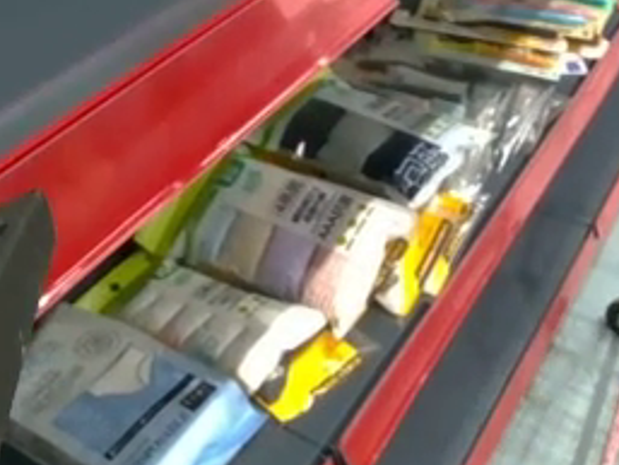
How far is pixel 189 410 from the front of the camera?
22.94 inches

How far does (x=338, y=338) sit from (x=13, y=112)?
0.499 meters

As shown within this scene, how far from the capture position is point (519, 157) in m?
0.883

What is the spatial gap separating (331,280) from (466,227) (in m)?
0.156

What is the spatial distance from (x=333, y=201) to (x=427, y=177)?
88 mm

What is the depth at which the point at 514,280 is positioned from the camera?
4.123ft

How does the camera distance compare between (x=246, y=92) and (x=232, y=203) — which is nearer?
(x=246, y=92)

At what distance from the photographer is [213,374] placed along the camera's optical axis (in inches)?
24.05

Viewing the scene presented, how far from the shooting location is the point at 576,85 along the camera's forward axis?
1.026m

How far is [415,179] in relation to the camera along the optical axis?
71.9 centimetres

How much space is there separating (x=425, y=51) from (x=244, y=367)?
0.570m

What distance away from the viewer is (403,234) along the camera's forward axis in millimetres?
706

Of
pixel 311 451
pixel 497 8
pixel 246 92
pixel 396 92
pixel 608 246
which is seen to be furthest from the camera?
pixel 608 246

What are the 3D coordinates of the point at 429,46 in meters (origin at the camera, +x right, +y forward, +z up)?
(0.156, 1.032, 0.239)

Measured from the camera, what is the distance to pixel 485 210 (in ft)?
2.723

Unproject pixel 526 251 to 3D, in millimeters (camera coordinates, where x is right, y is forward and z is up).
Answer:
(356, 1302, -32)

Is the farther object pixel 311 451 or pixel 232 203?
pixel 232 203

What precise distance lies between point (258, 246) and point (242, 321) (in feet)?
0.298

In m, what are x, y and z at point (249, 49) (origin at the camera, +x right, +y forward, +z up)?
(-0.020, 0.267, 0.061)

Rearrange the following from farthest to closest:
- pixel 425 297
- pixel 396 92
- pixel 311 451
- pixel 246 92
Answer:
pixel 396 92 → pixel 425 297 → pixel 311 451 → pixel 246 92

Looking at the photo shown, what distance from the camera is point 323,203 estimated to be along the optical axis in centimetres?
71.6

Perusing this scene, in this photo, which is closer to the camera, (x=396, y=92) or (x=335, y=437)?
(x=335, y=437)

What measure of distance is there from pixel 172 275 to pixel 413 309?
0.222 metres
